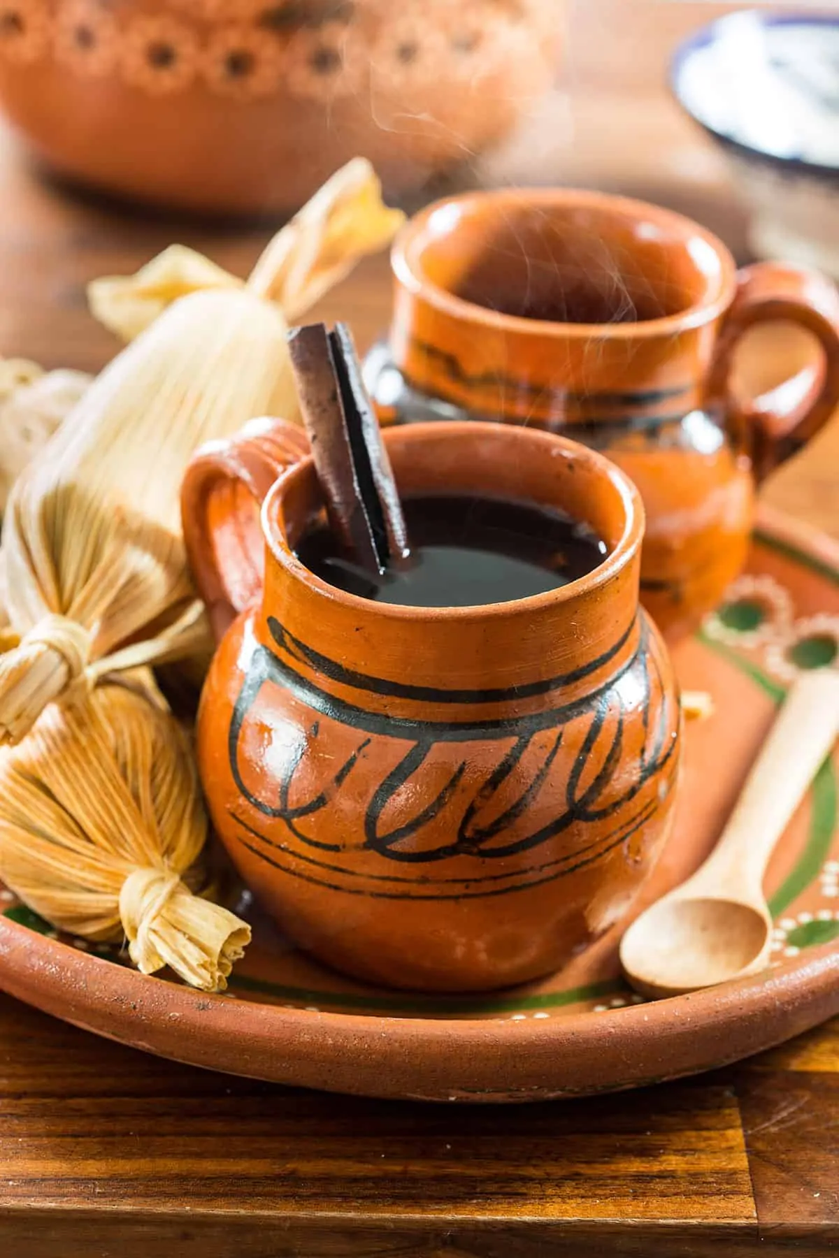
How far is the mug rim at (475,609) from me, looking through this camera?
Depth: 39.7 centimeters.
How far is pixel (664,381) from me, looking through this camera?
Depth: 50.7 centimeters.
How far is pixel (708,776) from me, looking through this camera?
Depth: 50.9 centimeters.
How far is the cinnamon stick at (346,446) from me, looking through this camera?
Depth: 44.2 centimeters.
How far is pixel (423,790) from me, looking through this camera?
Depth: 40.8 centimeters.
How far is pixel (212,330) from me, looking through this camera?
Depth: 55.3 centimeters.
